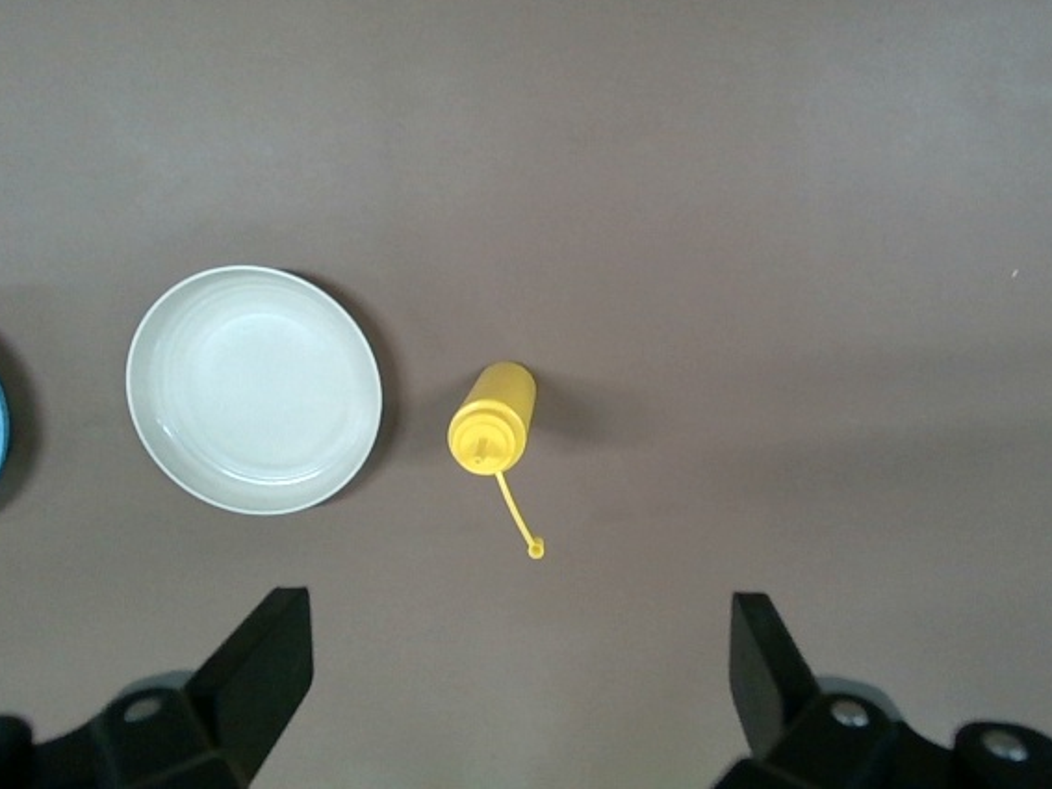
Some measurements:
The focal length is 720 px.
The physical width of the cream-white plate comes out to 7.8 inches.
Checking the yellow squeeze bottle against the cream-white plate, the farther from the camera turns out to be the cream-white plate.
